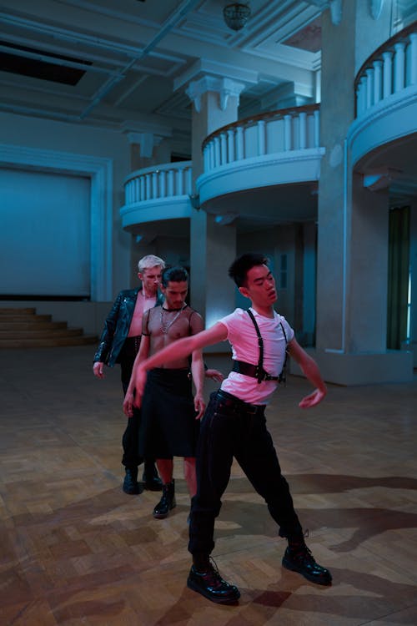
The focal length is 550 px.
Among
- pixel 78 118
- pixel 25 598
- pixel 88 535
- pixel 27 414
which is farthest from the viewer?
pixel 78 118

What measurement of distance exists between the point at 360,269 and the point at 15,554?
281 inches

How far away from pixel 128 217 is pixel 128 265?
2947 mm

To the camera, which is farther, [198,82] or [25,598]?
[198,82]

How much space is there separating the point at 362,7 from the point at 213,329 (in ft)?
26.6

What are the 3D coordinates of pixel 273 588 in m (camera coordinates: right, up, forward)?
(0.30, -1.25, 2.50)

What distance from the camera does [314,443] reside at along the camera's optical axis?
515 cm

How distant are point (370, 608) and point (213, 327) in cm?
137

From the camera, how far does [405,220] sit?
11961mm

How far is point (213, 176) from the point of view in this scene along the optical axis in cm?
1053

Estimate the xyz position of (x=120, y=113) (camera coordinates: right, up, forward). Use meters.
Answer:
(-2.63, 5.98, 16.53)

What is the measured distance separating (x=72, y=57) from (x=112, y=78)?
1196mm

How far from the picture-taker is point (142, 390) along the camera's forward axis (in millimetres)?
2330

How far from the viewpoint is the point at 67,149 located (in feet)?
55.5

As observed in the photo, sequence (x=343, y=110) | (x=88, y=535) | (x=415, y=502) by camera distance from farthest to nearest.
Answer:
(x=343, y=110), (x=415, y=502), (x=88, y=535)

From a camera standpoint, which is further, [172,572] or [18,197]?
[18,197]

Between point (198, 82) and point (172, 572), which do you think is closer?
point (172, 572)

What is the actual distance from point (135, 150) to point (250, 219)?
5826 millimetres

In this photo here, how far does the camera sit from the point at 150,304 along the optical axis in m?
3.87

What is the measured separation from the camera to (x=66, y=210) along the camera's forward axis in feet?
59.0

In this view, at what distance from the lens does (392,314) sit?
12.1 metres

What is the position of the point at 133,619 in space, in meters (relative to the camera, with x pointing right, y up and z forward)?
(-0.30, -1.25, 2.25)

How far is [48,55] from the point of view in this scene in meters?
13.4
